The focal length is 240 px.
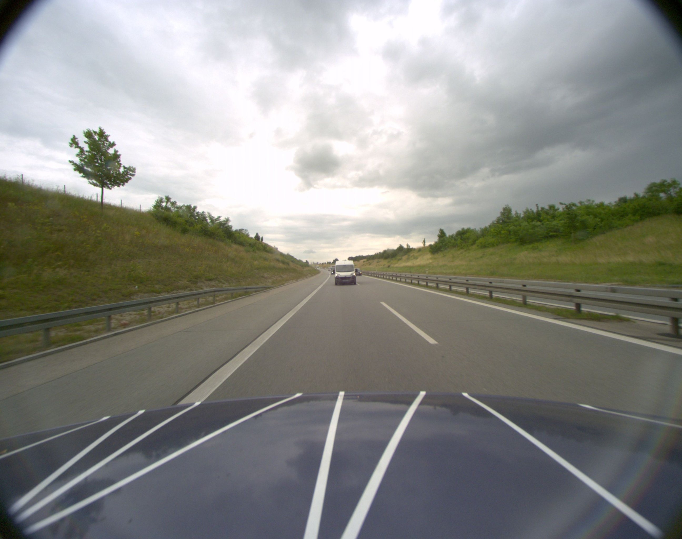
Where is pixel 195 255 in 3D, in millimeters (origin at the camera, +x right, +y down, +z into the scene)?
(-13334, -1546, 21723)

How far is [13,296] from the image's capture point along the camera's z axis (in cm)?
731

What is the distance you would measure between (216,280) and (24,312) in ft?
36.9

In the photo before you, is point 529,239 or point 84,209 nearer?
point 84,209

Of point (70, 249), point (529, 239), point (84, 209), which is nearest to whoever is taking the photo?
point (70, 249)

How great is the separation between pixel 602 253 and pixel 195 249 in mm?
41589

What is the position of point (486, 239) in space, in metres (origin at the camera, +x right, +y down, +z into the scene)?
(32.73, -7.44, 54.37)

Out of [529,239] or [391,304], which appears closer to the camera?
[391,304]

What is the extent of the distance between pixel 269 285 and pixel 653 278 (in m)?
30.5

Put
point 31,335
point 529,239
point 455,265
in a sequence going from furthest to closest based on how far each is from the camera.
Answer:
1. point 455,265
2. point 529,239
3. point 31,335

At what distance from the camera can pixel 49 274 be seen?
872cm

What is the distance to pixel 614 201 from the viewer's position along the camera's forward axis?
34.0m

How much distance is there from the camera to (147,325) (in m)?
7.61

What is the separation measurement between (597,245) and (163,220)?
1877 inches

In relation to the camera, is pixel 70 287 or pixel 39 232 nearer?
pixel 70 287

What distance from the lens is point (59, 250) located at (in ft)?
34.0

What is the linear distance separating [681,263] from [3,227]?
131ft

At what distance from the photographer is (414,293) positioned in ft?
48.7

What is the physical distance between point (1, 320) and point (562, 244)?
4636cm

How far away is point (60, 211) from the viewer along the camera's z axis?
14.1 metres

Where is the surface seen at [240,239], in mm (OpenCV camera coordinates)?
(-17772, -5633, 41614)

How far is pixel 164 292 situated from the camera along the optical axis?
1235 cm

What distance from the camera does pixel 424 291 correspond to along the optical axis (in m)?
15.5
